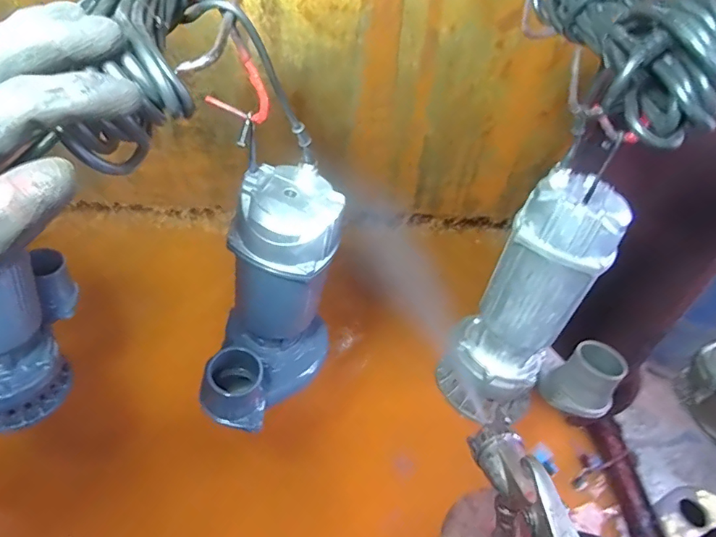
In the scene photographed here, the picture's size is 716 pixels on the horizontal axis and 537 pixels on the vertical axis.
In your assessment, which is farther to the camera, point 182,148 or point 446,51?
point 182,148

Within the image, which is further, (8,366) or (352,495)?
(352,495)

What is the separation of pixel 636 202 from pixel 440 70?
0.575 metres

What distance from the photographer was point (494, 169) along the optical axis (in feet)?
4.673

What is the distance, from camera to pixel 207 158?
1407mm

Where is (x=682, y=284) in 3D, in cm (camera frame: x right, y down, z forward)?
(68.2, 3.4, 101.6)

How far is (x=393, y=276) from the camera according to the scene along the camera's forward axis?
1911 mm

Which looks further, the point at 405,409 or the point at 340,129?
the point at 340,129

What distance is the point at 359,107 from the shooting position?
4.253 ft

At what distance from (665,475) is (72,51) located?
7.143 feet

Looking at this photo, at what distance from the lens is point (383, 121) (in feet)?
4.359

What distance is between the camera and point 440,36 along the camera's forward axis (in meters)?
1.160

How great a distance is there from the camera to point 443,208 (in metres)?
1.583

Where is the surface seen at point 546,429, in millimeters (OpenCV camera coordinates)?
(524, 446, 1335)

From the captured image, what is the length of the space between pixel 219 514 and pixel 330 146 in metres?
1.011

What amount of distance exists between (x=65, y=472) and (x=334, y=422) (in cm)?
67.7

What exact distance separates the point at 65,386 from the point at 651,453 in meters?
1.997

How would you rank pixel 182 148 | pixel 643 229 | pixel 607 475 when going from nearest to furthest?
pixel 643 229 < pixel 607 475 < pixel 182 148

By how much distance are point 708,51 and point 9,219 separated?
413mm

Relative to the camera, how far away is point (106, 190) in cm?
146.9

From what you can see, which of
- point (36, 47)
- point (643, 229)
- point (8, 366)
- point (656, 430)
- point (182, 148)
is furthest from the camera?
point (656, 430)

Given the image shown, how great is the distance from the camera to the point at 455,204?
1.558 m

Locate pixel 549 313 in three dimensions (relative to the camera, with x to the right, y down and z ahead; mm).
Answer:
(261, 61, 655)
